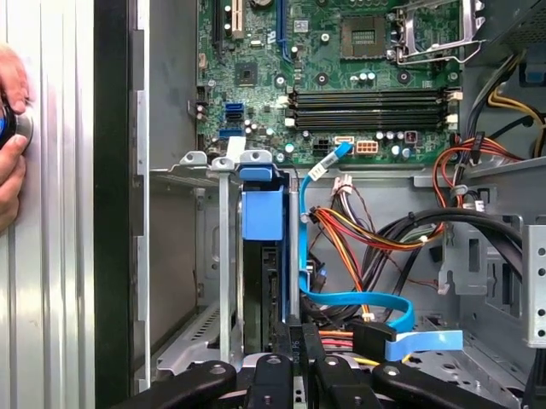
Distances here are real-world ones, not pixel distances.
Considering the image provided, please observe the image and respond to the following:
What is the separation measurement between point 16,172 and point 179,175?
248 millimetres

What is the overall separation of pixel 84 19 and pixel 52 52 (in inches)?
1.99

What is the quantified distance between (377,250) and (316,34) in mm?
211

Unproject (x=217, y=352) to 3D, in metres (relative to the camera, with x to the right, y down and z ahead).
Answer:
(-0.035, 0.093, 0.217)

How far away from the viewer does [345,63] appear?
318 mm

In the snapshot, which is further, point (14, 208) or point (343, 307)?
point (14, 208)

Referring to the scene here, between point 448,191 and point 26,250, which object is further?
point 26,250

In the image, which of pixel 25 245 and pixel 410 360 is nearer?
pixel 410 360

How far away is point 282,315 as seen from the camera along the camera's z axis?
7.51 inches

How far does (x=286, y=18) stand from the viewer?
0.32 meters

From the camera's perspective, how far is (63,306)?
363 millimetres

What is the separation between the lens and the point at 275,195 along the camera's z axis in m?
0.18

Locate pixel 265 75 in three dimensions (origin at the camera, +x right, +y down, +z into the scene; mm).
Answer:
(-7, -129, 325)

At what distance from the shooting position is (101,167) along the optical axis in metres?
0.17

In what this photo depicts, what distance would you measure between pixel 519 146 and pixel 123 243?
1.142 feet

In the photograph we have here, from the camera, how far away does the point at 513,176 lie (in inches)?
9.13

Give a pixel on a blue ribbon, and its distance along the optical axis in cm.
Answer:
(358, 302), 22.0 cm

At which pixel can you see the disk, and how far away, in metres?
(262, 256), 0.187 metres

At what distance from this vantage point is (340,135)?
31.8 centimetres
